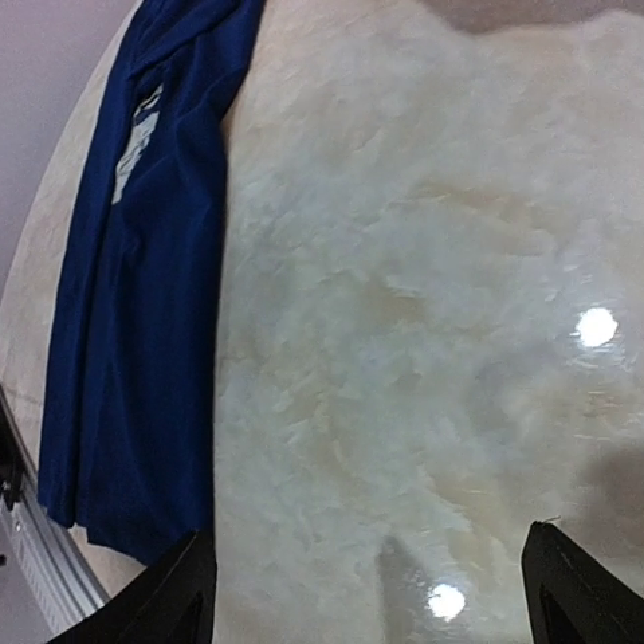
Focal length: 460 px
| forward gap from the fingertips along the approach axis to the navy garment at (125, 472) (m) | 0.125 |
| lateral move to align with the navy garment (m; use signs: + is left) | 0.150 |
